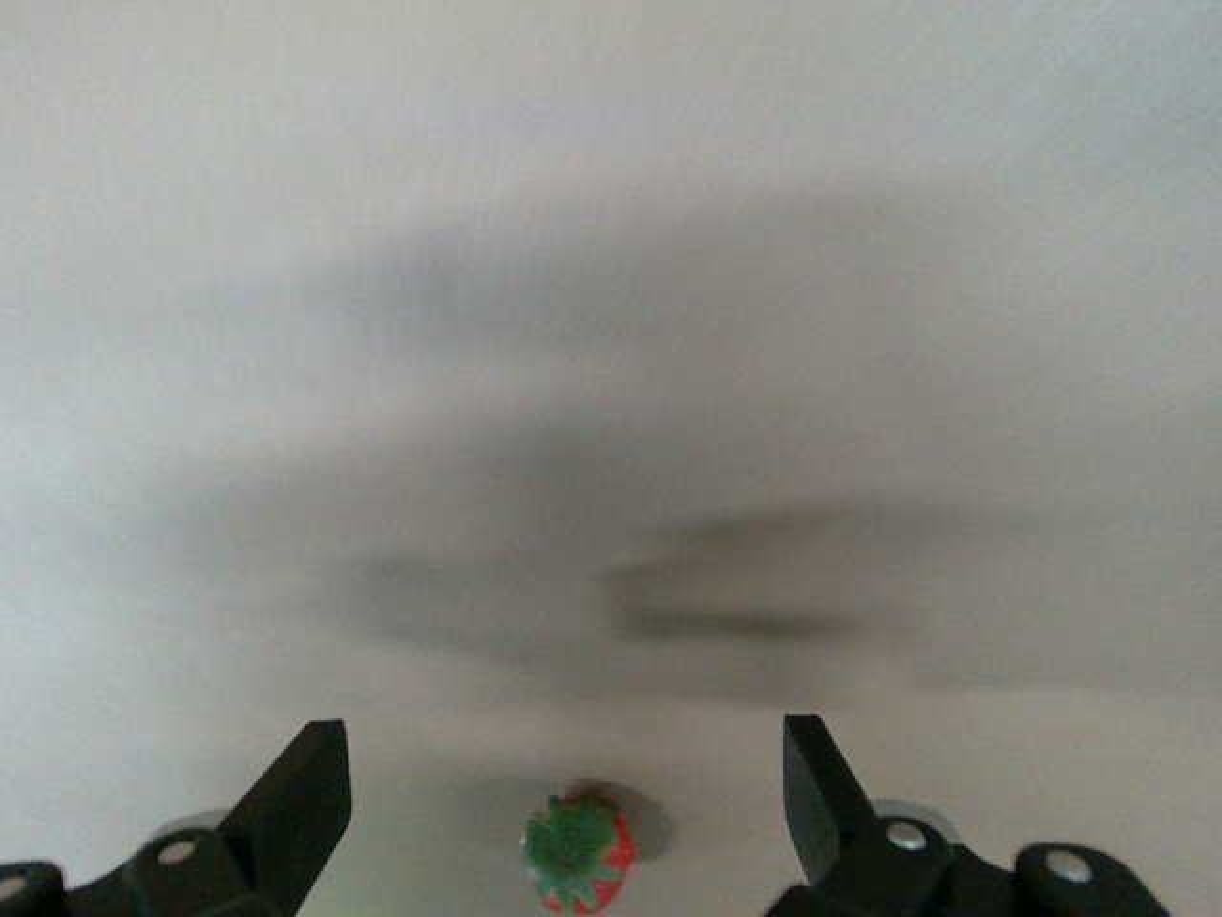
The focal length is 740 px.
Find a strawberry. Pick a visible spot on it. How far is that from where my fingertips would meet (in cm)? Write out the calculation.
Where the fingertips would meet: pixel (567, 730), depth ≈ 16.4 cm
Strawberry: pixel (579, 841), depth ≈ 20.9 cm
Forward = object depth - fingertip depth = 20.9 - 16.4 = 4.5 cm
Right of the fingertips ≈ 0.0 cm
Down from the fingertips ≈ 4.8 cm
Straight-line distance = sqrt(forward^2 + right^2 + down^2) = sqrt(4.5^2 + 0.0^2 + 4.8^2) = 6.6 cm
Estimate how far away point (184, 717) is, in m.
0.270
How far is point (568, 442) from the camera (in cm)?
18.5
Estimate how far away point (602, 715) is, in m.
0.215
